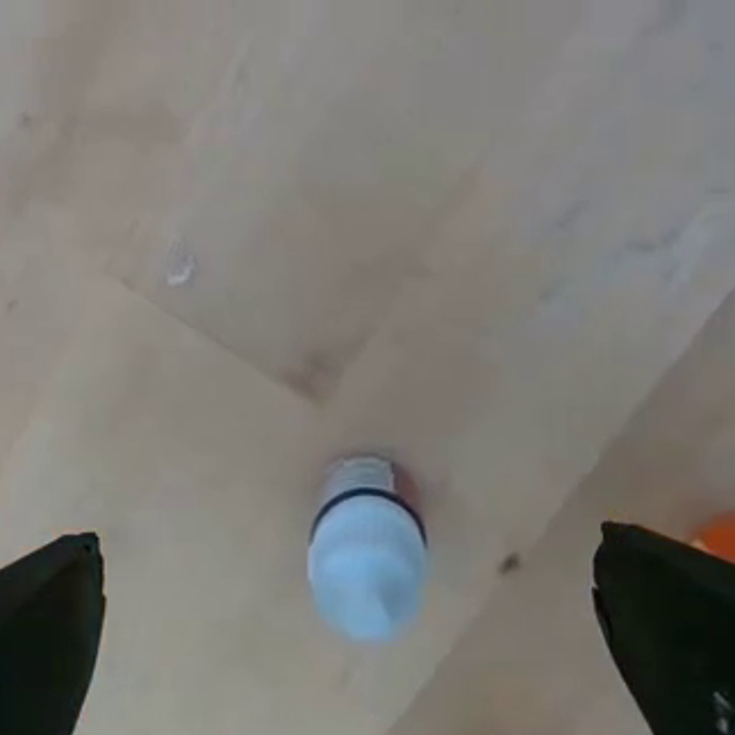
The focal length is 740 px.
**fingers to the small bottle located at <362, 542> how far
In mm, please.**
8 mm

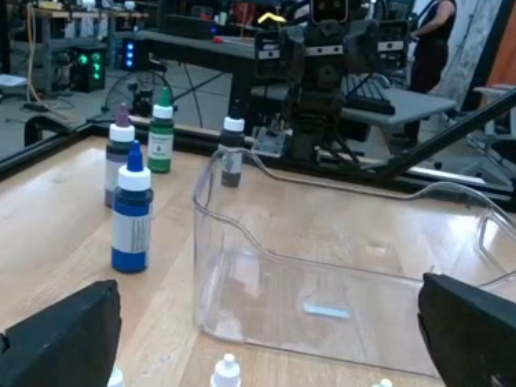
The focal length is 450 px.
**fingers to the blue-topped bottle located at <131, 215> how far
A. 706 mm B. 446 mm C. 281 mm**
C

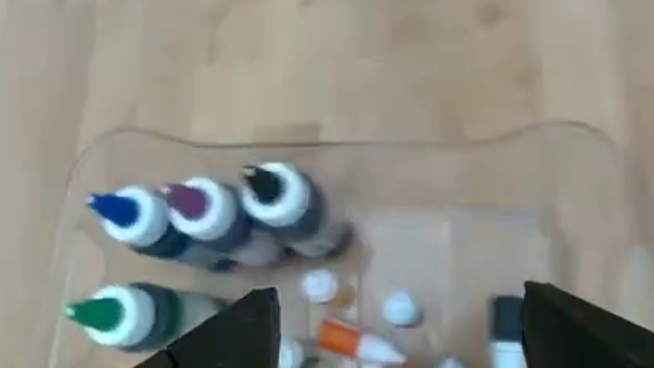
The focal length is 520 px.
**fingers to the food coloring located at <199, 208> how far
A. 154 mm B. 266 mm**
A

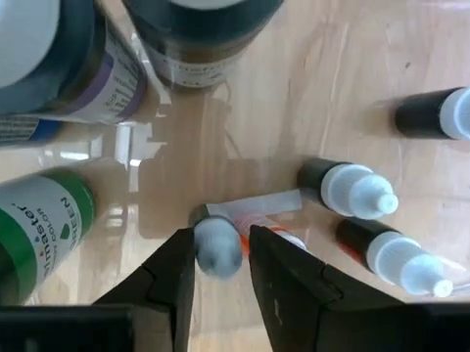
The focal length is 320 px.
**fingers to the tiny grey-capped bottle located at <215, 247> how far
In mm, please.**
14 mm

